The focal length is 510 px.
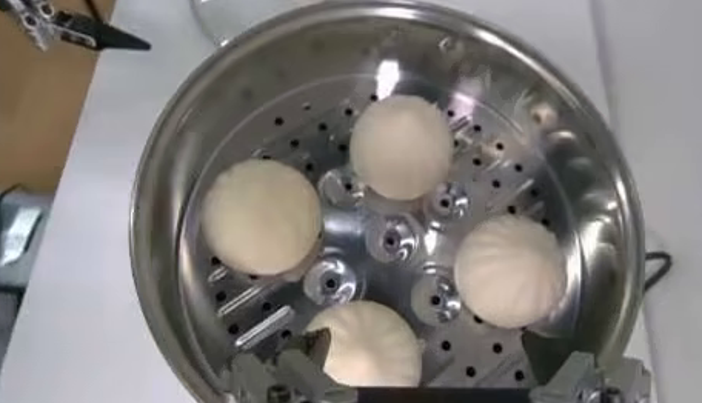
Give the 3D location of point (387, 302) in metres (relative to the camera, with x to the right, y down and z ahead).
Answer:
(0.025, 0.069, 0.341)

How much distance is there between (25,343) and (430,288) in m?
0.364

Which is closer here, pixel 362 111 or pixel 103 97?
pixel 362 111

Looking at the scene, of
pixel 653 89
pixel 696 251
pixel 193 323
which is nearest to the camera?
pixel 193 323

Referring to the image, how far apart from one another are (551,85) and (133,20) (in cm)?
49.8

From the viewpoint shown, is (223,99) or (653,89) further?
(653,89)

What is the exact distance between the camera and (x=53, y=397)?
1.463 feet

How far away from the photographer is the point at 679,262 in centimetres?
50.8

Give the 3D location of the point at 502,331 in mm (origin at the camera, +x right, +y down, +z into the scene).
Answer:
(104, 89, 332)

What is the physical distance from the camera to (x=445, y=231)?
36.3 centimetres

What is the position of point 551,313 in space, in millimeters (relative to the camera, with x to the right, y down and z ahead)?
(134, 75, 322)

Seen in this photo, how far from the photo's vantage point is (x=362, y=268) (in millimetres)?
351

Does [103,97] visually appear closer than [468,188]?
No

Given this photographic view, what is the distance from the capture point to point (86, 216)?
516 mm

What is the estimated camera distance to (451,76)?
15.41 inches

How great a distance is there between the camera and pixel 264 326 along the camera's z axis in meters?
0.332

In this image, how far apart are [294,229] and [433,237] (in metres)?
0.101

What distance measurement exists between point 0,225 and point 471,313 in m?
1.073

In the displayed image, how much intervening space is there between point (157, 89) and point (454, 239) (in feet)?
1.273

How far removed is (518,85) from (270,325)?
243 mm

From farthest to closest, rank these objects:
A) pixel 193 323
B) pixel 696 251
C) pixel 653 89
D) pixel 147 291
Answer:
pixel 653 89 > pixel 696 251 > pixel 193 323 > pixel 147 291

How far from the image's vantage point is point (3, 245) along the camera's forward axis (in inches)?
41.64

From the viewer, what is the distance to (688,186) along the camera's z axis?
0.545 m
